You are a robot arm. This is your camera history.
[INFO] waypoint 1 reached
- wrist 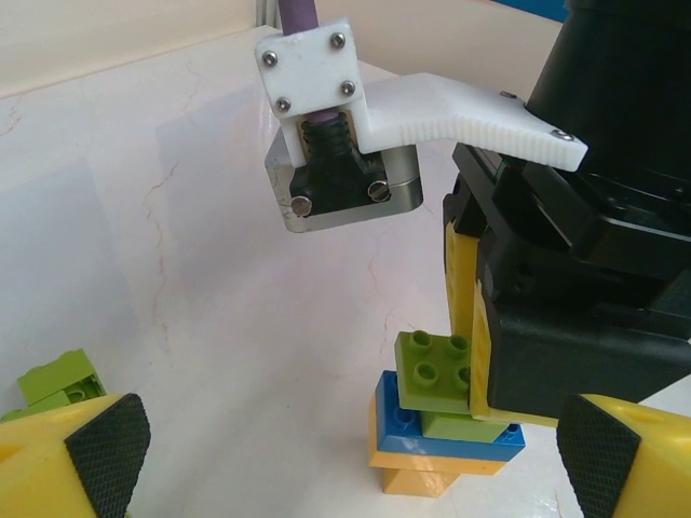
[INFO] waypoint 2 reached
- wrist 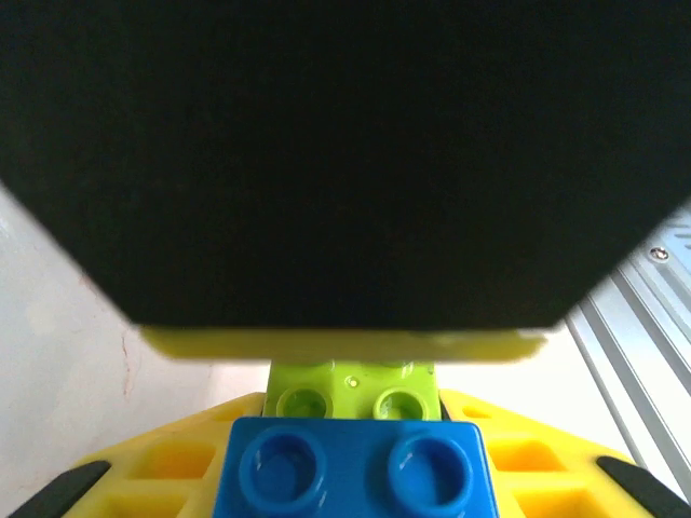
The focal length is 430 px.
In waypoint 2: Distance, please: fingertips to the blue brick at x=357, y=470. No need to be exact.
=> 4 centimeters.
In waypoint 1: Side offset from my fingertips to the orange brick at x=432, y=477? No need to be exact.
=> 4 centimeters to the right.
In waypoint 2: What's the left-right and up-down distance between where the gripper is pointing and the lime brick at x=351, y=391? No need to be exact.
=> 0 centimeters to the left, then 2 centimeters up.
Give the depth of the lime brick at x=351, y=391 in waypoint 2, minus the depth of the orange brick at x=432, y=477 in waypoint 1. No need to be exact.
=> -14 centimeters.
